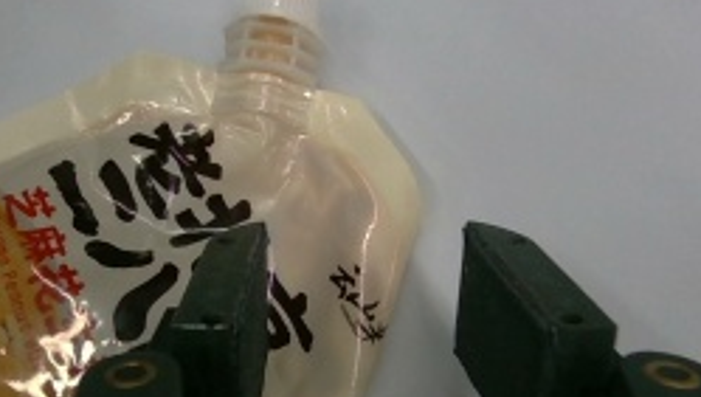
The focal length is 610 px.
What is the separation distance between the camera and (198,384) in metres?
0.068

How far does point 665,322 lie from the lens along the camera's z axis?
0.123 meters

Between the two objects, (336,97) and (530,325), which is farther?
(336,97)

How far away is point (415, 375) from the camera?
116 millimetres

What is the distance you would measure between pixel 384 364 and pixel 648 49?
0.102 metres

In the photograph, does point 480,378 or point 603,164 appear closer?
point 480,378

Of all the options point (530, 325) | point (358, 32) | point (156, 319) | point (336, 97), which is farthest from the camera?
point (358, 32)

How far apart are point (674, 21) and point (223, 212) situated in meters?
0.122

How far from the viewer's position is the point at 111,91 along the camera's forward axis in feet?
0.458

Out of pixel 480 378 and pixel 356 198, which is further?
pixel 356 198

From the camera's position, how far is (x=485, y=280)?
8.7 centimetres

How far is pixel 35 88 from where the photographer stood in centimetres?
14.4

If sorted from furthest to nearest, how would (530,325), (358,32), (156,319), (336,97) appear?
(358,32), (336,97), (156,319), (530,325)

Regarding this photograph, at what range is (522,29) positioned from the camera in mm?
157

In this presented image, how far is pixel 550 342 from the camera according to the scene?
0.229 ft

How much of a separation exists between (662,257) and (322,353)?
74mm

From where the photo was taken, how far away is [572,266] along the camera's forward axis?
0.419ft

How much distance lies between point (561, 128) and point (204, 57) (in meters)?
0.086

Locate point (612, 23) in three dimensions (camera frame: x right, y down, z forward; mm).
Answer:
(65, -43, 159)

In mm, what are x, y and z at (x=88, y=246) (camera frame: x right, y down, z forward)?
(-50, 9, 114)

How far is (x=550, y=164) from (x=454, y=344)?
0.049m

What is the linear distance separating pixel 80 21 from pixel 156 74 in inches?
1.44

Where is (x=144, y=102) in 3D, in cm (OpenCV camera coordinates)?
(-4.5, -2.1, 13.3)
